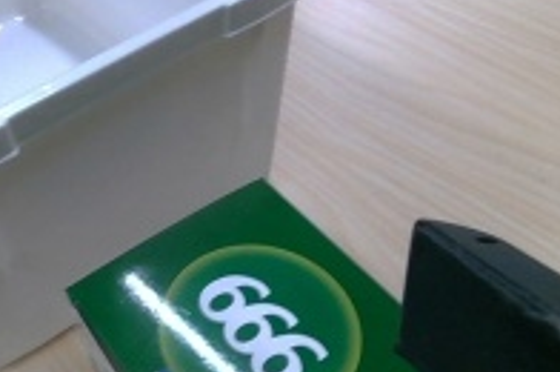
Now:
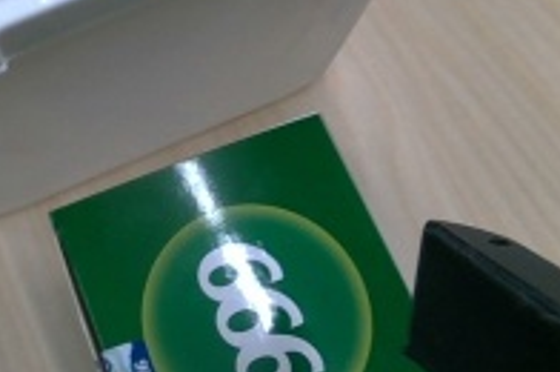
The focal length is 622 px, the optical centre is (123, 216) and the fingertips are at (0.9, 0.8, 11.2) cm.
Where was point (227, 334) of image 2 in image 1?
[237, 345]
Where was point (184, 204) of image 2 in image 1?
[176, 256]
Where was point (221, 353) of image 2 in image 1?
[236, 361]
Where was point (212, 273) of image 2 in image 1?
[212, 301]
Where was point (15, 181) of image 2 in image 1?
[29, 301]
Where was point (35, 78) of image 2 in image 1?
[39, 171]
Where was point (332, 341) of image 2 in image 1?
[328, 335]
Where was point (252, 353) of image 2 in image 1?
[263, 355]
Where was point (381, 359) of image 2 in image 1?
[369, 362]
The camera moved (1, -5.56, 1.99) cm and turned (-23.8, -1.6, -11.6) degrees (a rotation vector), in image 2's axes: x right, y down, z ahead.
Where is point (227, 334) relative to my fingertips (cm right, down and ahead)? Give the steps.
In image 1: (237, 345)
Lens distortion: small
Without the rotation = (237, 345) rotated by (23.8, 1.6, 11.6) degrees = (252, 107)
Shift in y = 107 - 334 = -227 px
Pixels from centre = 107 - 216 = -109 px
Depth = (focal length * move down - pixels from centre * move ahead) / shift = (622 * (-5.56) - (-109) * 1.99) / (-227) = (-3458.32 - (-216.91)) / (-227) = -3241.41 / (-227) = 14.3 cm
Right of the camera = (x - centre x) * depth / focal length = (227 - 123) * 14.3 / 622 = 2.4 cm
Down from the camera = (y - centre y) * depth / focal length = (334 - 216) * 14.3 / 622 = 2.7 cm
Offset = (right, down, depth) - fingertips = (2.4, 2.7, 14.3) - (0.9, 0.8, 11.2) = (1.5, 1.9, 3.1) cm
If I closed now, would that point be between the fingertips? no
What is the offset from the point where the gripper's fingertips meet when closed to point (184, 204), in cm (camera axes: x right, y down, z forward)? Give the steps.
In image 1: (176, 256)
Lens distortion: small
Without the rotation = (176, 256) rotated by (23.8, 1.6, 11.6) degrees = (215, 3)
Shift in y = 3 - 204 = -201 px
Pixels from centre = 3 - 216 = -213 px
Depth = (focal length * move down - pixels from centre * move ahead) / shift = (622 * (-5.56) - (-213) * 1.99) / (-201) = (-3458.32 - (-423.87)) / (-201) = -3034.45 / (-201) = 15.1 cm
Right of the camera = (x - centre x) * depth / focal length = (184 - 123) * 15.1 / 622 = 1.5 cm
Down from the camera = (y - centre y) * depth / focal length = (204 - 216) * 15.1 / 622 = -0.3 cm
Offset = (right, down, depth) - fingertips = (1.5, -0.3, 15.1) - (0.9, 0.8, 11.2) = (0.6, -1.1, 3.9) cm
If I closed now, would that point be between the fingertips? no
